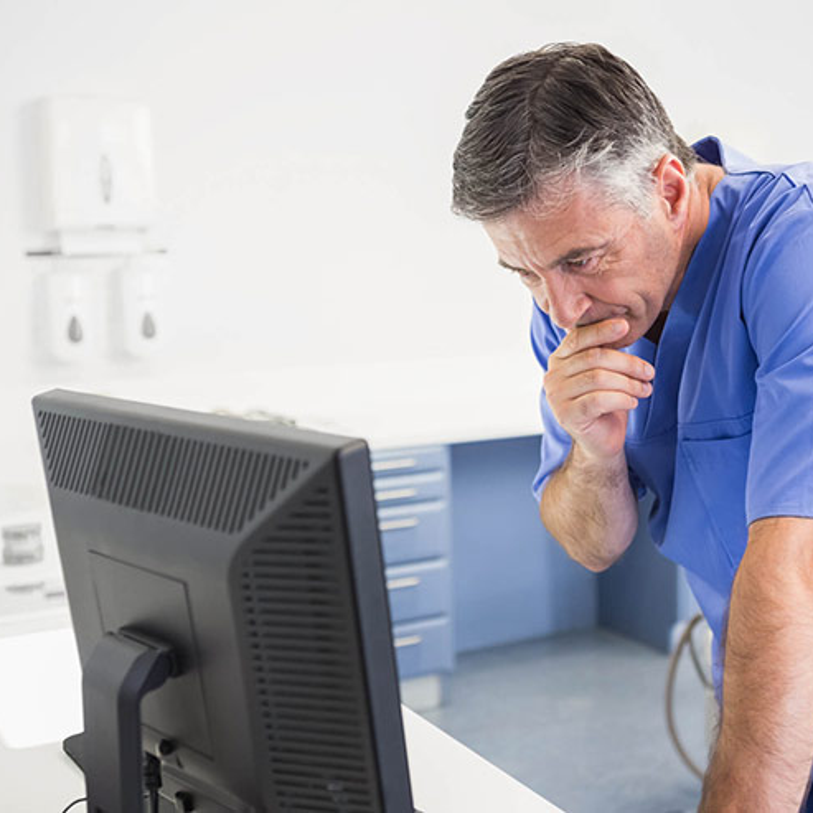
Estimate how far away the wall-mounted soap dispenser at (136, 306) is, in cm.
375.2
